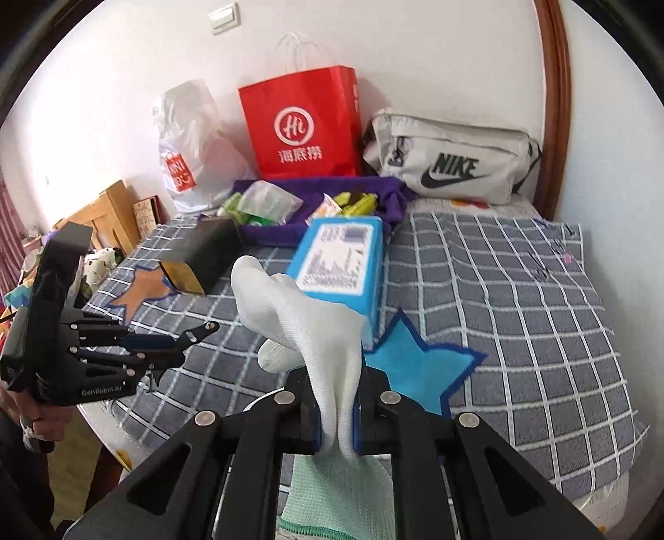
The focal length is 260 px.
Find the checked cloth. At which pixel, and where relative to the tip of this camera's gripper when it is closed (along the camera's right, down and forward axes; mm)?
(519, 299), offset (218, -16, 122)

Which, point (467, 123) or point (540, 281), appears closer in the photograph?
point (540, 281)

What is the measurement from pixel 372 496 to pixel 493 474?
5.4cm

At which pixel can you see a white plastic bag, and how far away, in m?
(187, 146), 0.424 m

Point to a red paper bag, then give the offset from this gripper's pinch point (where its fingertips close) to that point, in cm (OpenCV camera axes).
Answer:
(303, 125), offset (-6.9, -35.5, 31.5)

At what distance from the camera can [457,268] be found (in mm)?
299

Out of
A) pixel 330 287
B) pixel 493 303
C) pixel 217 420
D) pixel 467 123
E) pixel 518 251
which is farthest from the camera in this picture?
pixel 467 123

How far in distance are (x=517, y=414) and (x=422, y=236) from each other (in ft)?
0.920

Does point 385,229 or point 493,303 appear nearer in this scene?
point 493,303

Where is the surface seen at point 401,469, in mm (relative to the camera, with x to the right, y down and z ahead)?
(15, 45, 48)

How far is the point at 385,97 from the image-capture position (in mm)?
468

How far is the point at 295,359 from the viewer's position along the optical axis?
0.137 m

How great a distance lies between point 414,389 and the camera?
19.8 cm

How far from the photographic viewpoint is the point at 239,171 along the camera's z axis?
530 millimetres

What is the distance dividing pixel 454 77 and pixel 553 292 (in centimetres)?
49.7

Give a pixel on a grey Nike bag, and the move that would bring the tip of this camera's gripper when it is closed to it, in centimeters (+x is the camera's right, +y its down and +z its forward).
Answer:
(452, 158), offset (21.6, -27.0, 27.5)

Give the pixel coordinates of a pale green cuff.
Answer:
[336,494]

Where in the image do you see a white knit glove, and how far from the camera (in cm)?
(299, 316), 10.7 cm

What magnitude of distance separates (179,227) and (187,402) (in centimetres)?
45.7

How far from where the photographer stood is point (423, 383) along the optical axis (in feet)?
0.658

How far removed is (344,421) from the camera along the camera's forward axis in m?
0.084

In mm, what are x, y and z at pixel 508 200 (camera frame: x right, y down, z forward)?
(366, -175, 437)

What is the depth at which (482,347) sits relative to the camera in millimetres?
214
